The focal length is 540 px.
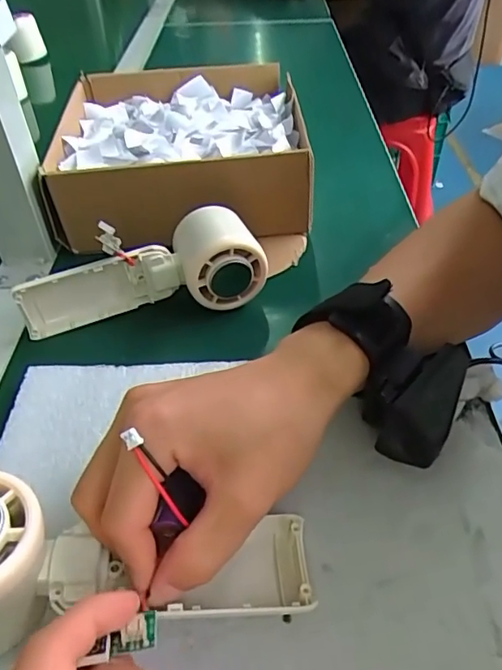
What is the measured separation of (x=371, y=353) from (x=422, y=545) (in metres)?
0.091

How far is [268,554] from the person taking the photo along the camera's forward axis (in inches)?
9.52

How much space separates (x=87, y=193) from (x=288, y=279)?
16.2cm

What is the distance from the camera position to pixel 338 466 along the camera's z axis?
0.280 metres

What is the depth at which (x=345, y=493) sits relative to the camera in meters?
0.271

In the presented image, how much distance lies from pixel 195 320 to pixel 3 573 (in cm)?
22.0

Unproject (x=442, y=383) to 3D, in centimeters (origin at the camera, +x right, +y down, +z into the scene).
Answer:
(9.7, 2.4, 27.2)

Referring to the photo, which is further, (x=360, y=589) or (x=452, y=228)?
(x=452, y=228)

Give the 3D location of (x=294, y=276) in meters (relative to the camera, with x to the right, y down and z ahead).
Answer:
(0.034, -0.045, 0.411)

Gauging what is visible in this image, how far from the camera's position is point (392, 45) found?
117.0cm

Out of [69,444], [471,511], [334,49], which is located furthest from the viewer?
[334,49]

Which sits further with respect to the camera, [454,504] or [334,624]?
[454,504]

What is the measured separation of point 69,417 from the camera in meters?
0.304

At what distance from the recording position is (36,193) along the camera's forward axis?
393mm

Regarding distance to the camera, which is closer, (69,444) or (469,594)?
(469,594)

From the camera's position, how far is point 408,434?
0.838ft

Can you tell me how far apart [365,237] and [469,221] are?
11.5cm

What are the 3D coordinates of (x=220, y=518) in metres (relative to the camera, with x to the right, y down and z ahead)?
(-0.011, 0.070, 0.206)

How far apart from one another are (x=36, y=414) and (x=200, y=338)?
123 millimetres

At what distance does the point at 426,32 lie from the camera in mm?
1125

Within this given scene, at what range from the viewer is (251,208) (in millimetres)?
415

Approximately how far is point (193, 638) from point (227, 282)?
21.2 centimetres

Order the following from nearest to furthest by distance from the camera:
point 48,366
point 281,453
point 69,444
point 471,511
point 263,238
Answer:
point 281,453
point 471,511
point 69,444
point 48,366
point 263,238
